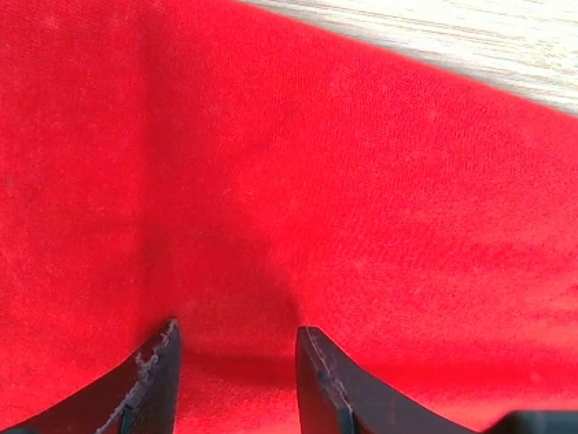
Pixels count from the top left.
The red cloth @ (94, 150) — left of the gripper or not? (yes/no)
yes
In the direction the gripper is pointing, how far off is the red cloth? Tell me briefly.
Around 23 mm forward.
